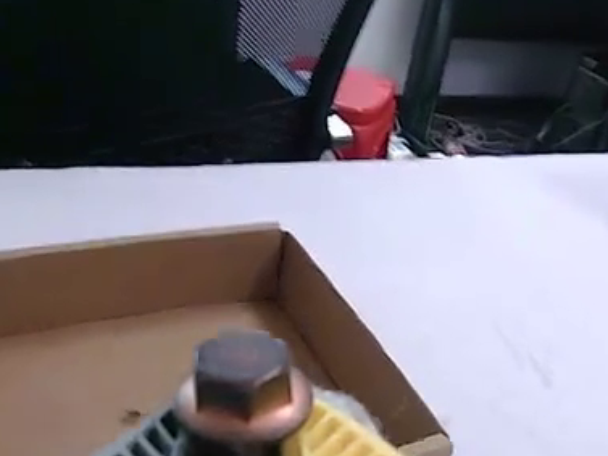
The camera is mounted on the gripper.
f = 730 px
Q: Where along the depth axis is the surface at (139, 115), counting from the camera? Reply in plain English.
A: Estimated at 738 mm.
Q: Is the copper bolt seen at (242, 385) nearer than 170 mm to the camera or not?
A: yes
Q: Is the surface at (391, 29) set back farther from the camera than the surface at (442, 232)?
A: yes
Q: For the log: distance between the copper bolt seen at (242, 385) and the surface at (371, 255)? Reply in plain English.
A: My estimate is 348 mm.
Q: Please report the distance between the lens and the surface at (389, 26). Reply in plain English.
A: 2261 mm, roughly.
